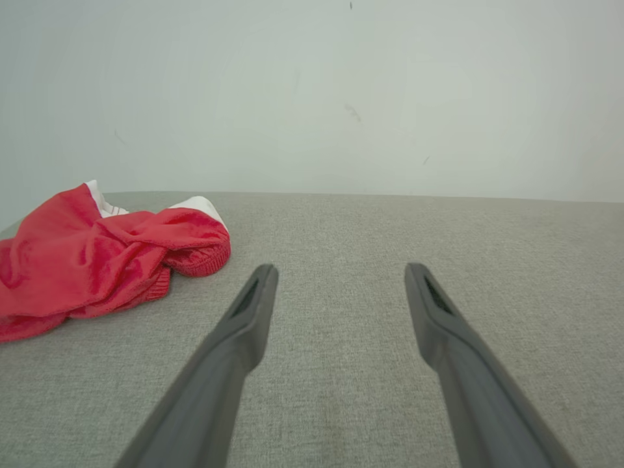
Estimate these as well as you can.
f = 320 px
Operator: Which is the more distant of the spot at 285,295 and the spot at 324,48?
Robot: The spot at 324,48.
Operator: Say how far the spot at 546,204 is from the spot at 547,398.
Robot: 14.3 inches.
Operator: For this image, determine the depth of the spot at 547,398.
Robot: 7.3 inches.
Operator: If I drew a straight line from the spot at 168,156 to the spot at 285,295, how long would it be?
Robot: 19.1 inches.
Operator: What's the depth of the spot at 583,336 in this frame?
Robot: 8.8 inches.
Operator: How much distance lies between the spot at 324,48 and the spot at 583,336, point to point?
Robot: 20.9 inches.
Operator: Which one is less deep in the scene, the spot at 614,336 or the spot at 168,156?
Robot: The spot at 614,336.
